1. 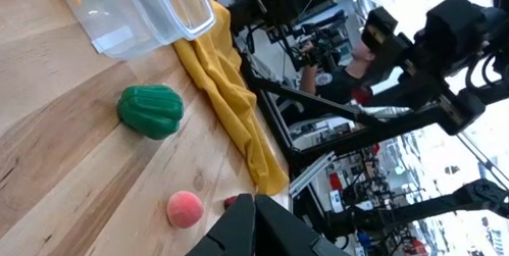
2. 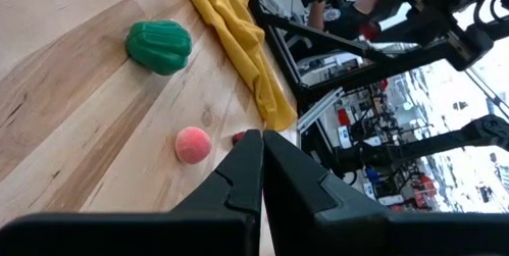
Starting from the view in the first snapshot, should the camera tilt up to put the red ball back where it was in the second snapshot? no
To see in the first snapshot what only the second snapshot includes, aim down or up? down
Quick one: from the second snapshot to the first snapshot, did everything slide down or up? down
